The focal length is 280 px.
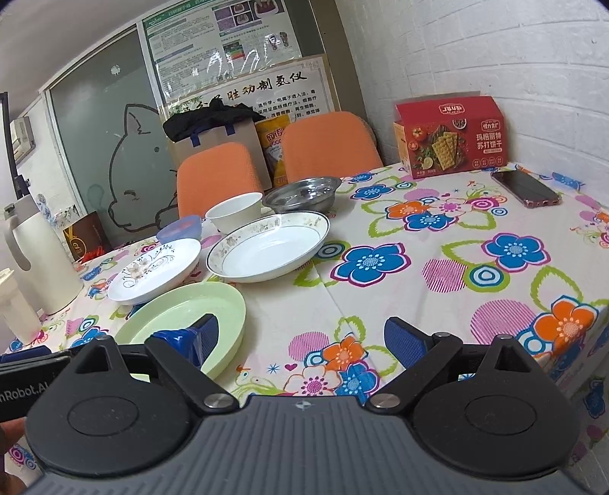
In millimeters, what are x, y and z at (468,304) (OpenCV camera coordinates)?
(145, 48, 219)

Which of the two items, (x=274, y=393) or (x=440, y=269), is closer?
(x=274, y=393)

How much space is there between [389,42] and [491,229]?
2.914 ft

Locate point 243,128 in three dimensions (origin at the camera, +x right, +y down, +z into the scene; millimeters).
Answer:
(-289, -569, 1242)

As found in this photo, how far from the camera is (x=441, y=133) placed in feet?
1.55

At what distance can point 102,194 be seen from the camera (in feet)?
4.90

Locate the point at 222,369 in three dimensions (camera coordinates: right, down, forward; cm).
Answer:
(-7.0, 10.1, 21.9)

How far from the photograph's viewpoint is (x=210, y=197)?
104.4cm

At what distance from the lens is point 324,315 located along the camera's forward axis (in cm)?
26.3

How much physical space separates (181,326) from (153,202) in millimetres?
1540

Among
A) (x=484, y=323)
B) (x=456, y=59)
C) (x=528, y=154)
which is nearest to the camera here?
(x=484, y=323)

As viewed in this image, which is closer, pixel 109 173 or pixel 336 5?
pixel 336 5

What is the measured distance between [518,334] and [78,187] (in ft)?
7.16

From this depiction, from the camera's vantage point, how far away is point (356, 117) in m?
1.04

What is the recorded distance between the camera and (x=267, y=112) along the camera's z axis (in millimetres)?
1374

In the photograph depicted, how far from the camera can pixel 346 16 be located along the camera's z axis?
1.05m

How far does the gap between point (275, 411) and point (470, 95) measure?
2.250 feet

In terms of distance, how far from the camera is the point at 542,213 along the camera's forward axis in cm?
29.5

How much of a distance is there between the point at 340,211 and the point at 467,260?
0.25 meters

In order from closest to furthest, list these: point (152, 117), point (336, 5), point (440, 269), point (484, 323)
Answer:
point (484, 323) → point (440, 269) → point (336, 5) → point (152, 117)

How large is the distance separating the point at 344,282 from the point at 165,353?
0.798ft

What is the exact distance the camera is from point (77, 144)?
1.32m

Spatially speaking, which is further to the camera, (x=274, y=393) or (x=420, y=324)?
(x=420, y=324)
